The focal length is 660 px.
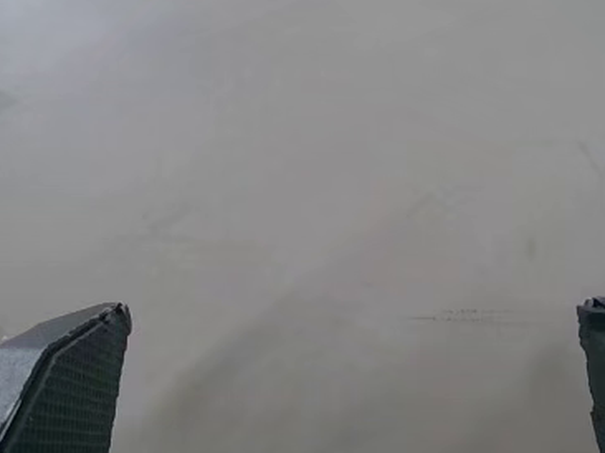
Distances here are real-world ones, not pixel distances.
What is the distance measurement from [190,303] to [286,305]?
0.070 feet

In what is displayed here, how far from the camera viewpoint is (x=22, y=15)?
0.803 feet

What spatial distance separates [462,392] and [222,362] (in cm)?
4.8

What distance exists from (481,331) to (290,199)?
5.8 centimetres

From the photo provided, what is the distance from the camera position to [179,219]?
0.161 m

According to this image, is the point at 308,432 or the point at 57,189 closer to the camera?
the point at 308,432

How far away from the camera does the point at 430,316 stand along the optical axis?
5.24 inches

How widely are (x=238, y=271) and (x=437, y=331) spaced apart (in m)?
0.046

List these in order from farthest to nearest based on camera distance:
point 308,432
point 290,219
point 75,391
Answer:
point 290,219, point 308,432, point 75,391

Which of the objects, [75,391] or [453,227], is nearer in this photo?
[75,391]

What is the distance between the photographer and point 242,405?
0.125 m

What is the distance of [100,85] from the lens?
208 mm

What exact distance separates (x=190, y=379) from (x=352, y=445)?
36 millimetres

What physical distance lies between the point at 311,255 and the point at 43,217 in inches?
2.84

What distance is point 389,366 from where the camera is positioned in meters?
0.126

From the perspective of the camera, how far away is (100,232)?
0.161 m

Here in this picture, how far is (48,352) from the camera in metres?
0.074

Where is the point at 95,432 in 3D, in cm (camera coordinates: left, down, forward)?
(2.7, 2.7, 8.3)

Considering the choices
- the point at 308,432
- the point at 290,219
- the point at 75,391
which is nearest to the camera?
the point at 75,391

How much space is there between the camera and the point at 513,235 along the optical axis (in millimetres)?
146

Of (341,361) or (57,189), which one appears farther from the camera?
(57,189)

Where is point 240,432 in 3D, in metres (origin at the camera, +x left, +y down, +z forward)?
(0.012, 0.039, 0.121)

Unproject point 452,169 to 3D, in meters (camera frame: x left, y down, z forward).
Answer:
(-0.037, -0.014, 0.163)
